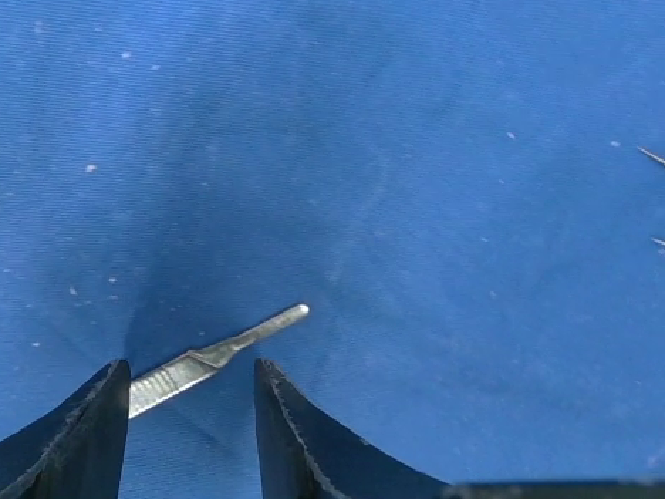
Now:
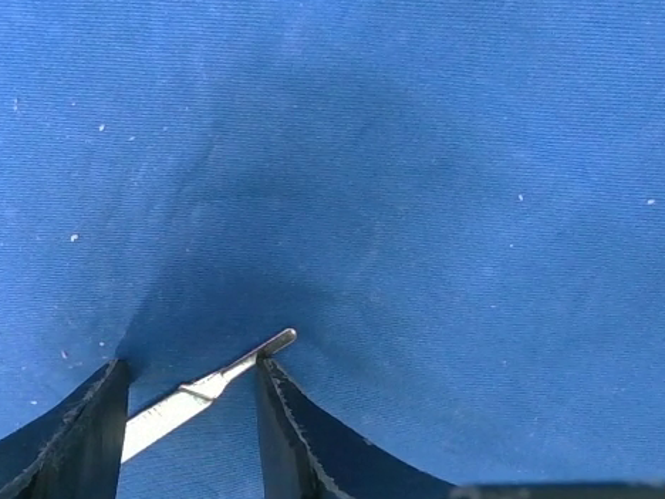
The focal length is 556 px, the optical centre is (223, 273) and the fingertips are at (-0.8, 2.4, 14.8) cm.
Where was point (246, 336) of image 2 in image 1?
[256, 276]
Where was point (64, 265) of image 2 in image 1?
[79, 196]
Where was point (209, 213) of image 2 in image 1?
[226, 148]
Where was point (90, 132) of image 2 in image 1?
[113, 60]
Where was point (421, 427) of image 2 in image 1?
[419, 362]
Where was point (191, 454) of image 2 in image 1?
[194, 404]
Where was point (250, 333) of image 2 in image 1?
[260, 273]
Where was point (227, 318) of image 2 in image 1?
[239, 255]
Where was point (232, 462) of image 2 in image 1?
[234, 411]
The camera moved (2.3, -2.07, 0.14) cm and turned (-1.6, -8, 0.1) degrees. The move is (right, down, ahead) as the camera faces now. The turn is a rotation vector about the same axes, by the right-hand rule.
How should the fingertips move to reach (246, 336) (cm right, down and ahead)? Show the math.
Match in image 1: (256, 276)
Lens distortion: small
With the camera's turn undone = (256, 276) rotated by (1.6, 8, -0.1) degrees = (335, 260)
Disparity in x = 335 - 246 = 89 px
Pixels from centre = 335 - 223 = 112 px
Depth = (focal length * move right - pixels from centre * move ahead) / disparity = (556 * 2.3 - 112 * 0.14) / 89 = (1278.8 - 15.68) / 89 = 1263.12 / 89 = 14.2 cm
Right of the camera = (x - centre x) * depth / focal length = (246 - 223) * 14.2 / 556 = 0.6 cm
Down from the camera = (y - centre y) * depth / focal length = (336 - 273) * 14.2 / 556 = 1.6 cm
From the fingertips = (right, down, depth) - fingertips = (0.6, 1.6, 14.2) - (-0.8, 2.4, 14.8) = (1.4, -0.8, -0.6) cm
Between the fingers? maybe
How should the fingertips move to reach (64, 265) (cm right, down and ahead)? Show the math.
Match in image 1: (79, 196)
Lens distortion: small
With the camera's turn undone = (79, 196) rotated by (1.6, 8, -0.1) degrees = (159, 182)
Disparity in x = 159 - 64 = 95 px
Pixels from centre = 159 - 223 = -64 px
Depth = (focal length * move right - pixels from centre * move ahead) / disparity = (556 * 2.3 - (-64) * 0.14) / 95 = (1278.8 - (-8.96)) / 95 = 1287.76 / 95 = 13.6 cm
Right of the camera = (x - centre x) * depth / focal length = (64 - 223) * 13.6 / 556 = -3.9 cm
Down from the camera = (y - centre y) * depth / focal length = (265 - 273) * 13.6 / 556 = -0.2 cm
From the fingertips = (right, down, depth) - fingertips = (-3.9, -0.2, 13.6) - (-0.8, 2.4, 14.8) = (-3.1, -2.6, -1.2) cm
Between the fingers? no
